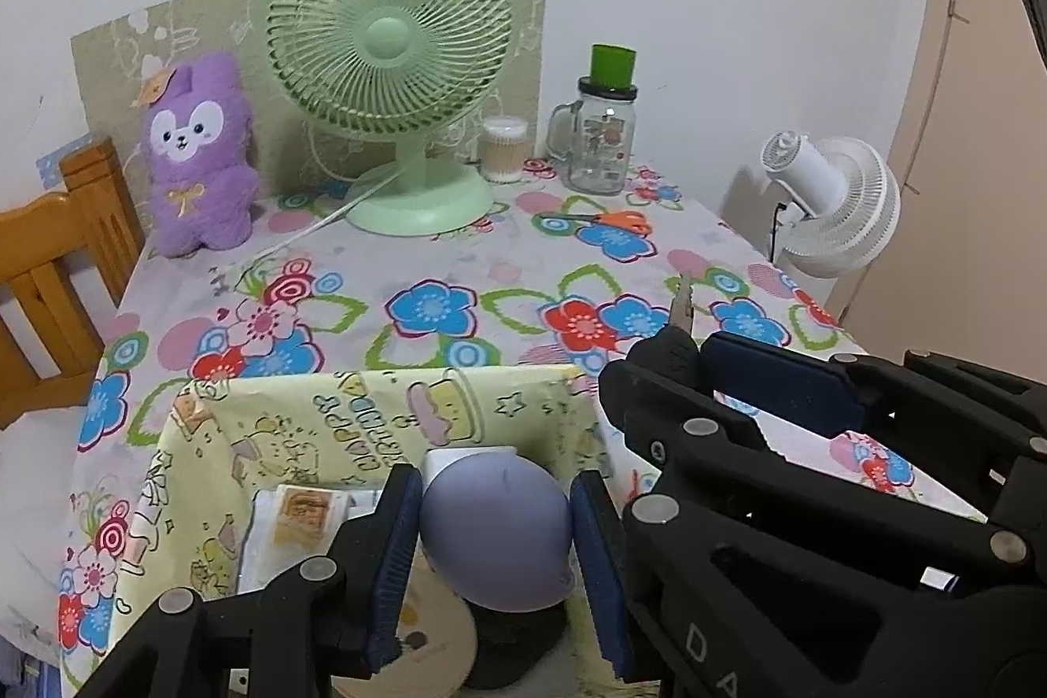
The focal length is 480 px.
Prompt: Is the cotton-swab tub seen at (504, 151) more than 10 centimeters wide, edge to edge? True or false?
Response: false

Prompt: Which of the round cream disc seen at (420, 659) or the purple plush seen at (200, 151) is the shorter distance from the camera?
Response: round cream disc

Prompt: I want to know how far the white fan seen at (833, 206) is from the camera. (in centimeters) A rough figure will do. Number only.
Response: 67

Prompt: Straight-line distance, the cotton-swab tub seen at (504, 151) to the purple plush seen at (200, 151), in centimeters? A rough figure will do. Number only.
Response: 36

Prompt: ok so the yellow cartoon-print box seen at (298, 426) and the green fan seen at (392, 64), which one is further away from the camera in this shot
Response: green fan

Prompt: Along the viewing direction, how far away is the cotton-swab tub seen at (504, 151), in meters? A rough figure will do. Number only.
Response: 0.56

